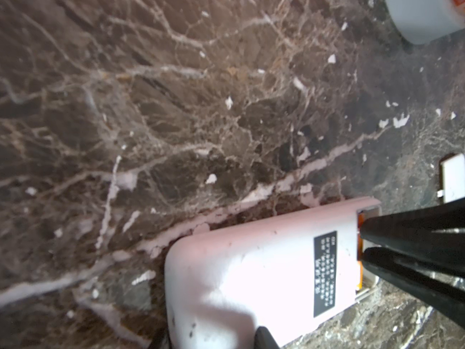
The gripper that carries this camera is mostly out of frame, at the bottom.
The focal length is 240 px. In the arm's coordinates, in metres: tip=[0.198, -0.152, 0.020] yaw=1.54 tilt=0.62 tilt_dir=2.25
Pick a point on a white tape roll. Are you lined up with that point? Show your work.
White tape roll: at (427, 16)
Going straight down, the gripper lands at: (208, 342)
Error right in the picture ≈ 0.143 m
Error up in the picture ≈ 0.148 m
Picture right, in the arm's axes = (cos(yaw), sin(yaw)) = (cos(1.54), sin(1.54)) = (0.031, 1.000)
Picture up, in the arm's axes = (-sin(yaw), cos(yaw)) = (-1.000, 0.031)
Move = error right · picture right + error up · picture up = 0.143 · (0.031, 1.000) + 0.148 · (-1.000, 0.031) = (-0.144, 0.148) m
Target = tip + move = (0.198, -0.152) + (-0.144, 0.148) = (0.054, -0.004) m
Length of the move = √((-0.144)² + 0.148²) = 0.206 m
Lined up (within 0.02 m)? 0.206 ≥ 0.02, so no
